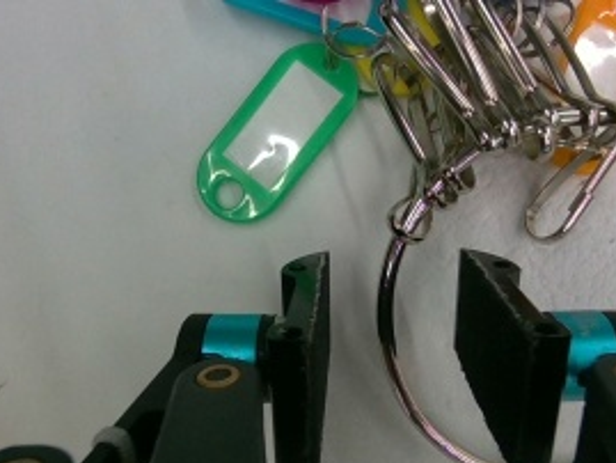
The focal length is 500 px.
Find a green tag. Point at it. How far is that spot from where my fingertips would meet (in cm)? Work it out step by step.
Where the fingertips would meet: at (382, 303), depth ~ 11.2 cm
Green tag: at (291, 115), depth ~ 12.0 cm
Ahead = object depth - fingertip depth = 12.0 - 11.2 = 0.8 cm
Right of the fingertips ~ -2.1 cm
Down from the fingertips ~ -4.5 cm
Straight-line distance = sqrt(ahead**2 + right**2 + down**2) = sqrt(0.8**2 + (-2.1)**2 + (-4.5)**2) = 5.0 cm
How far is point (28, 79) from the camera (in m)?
0.12
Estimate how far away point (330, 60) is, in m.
0.12
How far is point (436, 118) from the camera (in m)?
0.11
